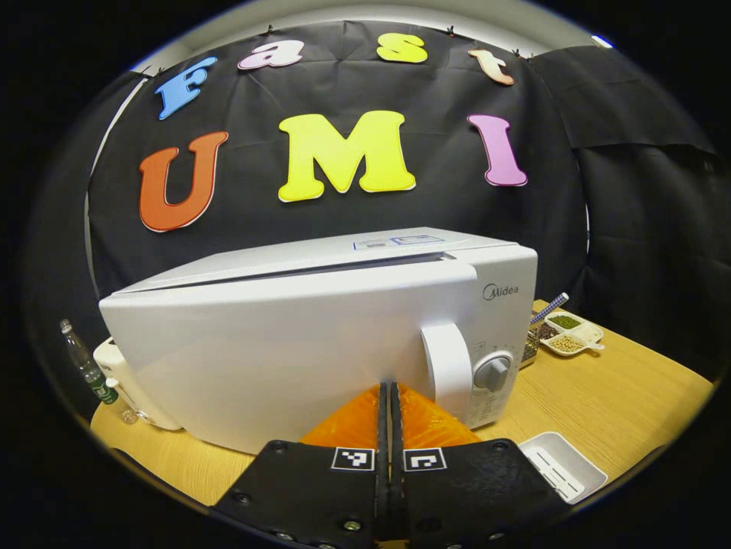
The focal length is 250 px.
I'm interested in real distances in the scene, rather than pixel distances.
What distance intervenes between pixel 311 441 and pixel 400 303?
92 millimetres

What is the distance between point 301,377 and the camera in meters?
0.14

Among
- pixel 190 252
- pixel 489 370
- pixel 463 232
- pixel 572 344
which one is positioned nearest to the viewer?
pixel 489 370

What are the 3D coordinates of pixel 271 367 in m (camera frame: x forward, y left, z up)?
(0.133, 0.060, -0.065)

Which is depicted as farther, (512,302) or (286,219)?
(286,219)

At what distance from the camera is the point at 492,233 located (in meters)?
0.61

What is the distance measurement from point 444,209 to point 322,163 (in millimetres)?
343

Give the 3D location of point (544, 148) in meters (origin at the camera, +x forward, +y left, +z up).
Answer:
(0.554, -0.589, 0.501)

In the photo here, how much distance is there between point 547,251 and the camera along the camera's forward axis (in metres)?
0.61

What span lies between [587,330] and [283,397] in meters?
0.50

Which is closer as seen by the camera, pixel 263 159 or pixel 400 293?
pixel 400 293

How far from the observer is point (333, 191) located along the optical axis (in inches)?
21.97

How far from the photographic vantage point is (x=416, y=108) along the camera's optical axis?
0.55 metres

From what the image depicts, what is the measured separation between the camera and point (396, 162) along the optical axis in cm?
57.0

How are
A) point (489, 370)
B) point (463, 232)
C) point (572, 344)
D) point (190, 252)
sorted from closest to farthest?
point (489, 370)
point (572, 344)
point (190, 252)
point (463, 232)

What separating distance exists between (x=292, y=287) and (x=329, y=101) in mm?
672

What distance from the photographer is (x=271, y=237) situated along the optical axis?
547 millimetres

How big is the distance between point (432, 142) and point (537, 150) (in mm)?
383

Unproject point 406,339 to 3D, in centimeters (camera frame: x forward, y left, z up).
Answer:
(13.5, -2.4, -4.3)

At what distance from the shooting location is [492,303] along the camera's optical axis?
140 mm

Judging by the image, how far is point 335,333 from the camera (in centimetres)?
13.0

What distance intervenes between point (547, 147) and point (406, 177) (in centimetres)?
55.1

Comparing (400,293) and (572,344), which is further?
(572,344)
